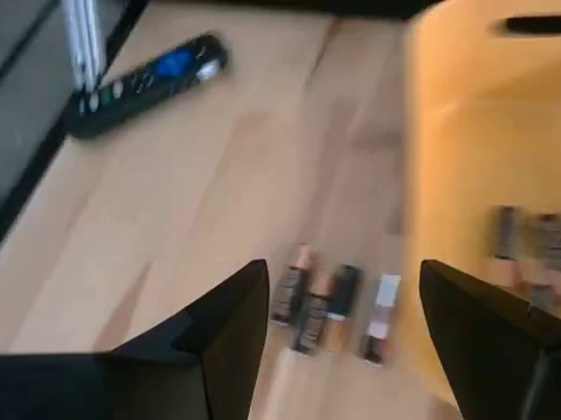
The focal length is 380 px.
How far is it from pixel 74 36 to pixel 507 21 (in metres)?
0.325

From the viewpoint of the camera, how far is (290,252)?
24.2cm

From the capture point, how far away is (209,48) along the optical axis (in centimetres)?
30.7

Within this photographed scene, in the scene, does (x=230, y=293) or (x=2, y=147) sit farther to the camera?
(x=2, y=147)

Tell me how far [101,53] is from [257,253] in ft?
0.792

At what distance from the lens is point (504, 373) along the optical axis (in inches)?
2.54

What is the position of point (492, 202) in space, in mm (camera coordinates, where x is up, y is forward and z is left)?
(5, 219, -129)

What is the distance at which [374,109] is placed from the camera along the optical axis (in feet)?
0.886

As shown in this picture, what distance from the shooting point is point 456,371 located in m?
0.082

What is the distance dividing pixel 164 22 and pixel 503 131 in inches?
11.98

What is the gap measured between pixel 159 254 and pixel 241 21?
8.48 inches

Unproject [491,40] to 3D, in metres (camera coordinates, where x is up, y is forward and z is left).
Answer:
(0.105, 0.222, -0.130)

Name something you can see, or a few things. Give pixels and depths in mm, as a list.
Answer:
- yellow bin [517,175]: 222 mm

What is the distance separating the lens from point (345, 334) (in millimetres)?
214

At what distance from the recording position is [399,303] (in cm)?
21.3

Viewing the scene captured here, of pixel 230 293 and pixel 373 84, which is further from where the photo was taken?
pixel 373 84

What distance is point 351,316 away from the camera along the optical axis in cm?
21.6

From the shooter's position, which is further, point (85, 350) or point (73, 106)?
point (73, 106)
